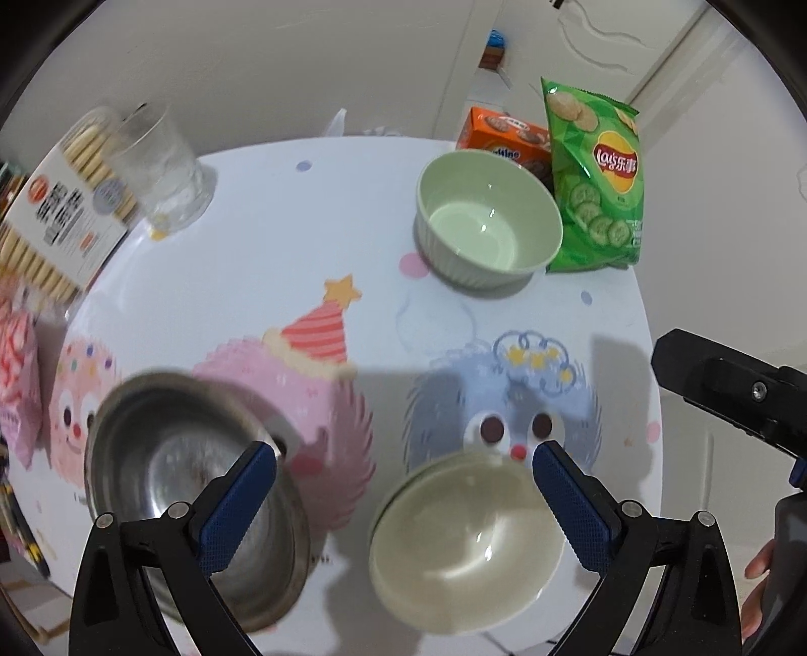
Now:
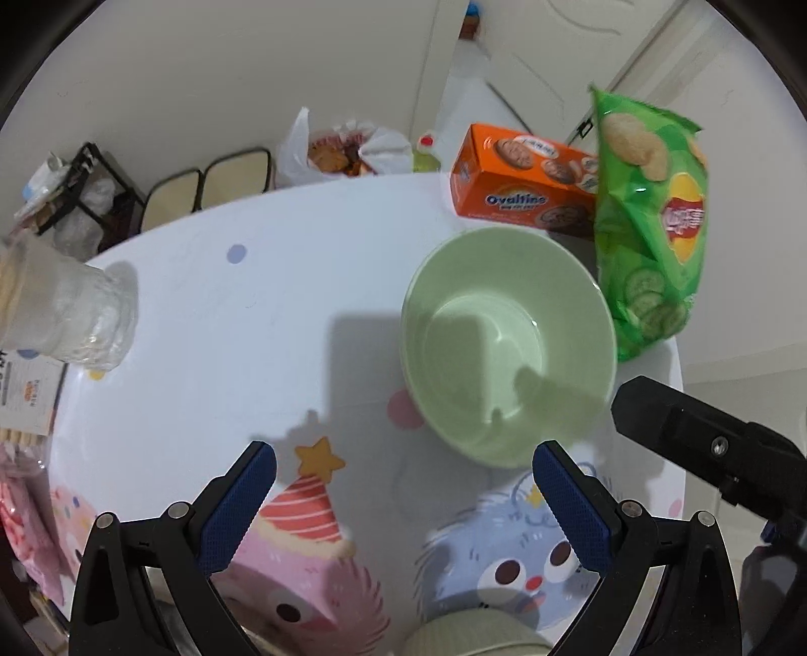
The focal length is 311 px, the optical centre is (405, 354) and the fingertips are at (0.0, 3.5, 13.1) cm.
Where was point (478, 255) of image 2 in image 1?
[467, 168]
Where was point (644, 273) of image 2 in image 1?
[582, 186]
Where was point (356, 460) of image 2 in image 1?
[370, 295]
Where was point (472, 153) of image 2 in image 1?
[470, 122]
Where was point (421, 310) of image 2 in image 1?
[426, 204]
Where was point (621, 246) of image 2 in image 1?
[567, 175]
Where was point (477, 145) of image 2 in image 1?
[474, 118]
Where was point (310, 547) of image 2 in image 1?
[316, 368]
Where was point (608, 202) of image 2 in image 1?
[555, 147]
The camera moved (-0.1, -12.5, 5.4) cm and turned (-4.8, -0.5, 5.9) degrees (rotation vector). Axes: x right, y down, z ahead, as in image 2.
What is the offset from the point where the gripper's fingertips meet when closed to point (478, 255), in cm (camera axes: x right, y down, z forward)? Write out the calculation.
Same point in image 1: (467, 168)
Lens distortion: too large to triangulate
Estimated depth ≈ 15.4 cm
Right of the camera ≈ 3.8 cm
Down from the camera ≈ -5.2 cm
Offset = (right, down, depth) − fingertips = (3.8, -5.2, 15.4) − (0.0, 3.5, 13.1) = (3.8, -8.7, 2.3) cm
Would closing now pinch that exact spot? no
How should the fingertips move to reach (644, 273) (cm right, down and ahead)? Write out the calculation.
Same point in image 1: (582, 186)
Lens distortion: too large to triangulate
Estimated depth ≈ 13.1 cm
Right of the camera ≈ 13.3 cm
Down from the camera ≈ -4.5 cm
Offset = (right, down, depth) − fingertips = (13.3, -4.5, 13.1) − (0.0, 3.5, 13.1) = (13.3, -8.0, 0.0) cm
Would closing now pinch that exact spot? no
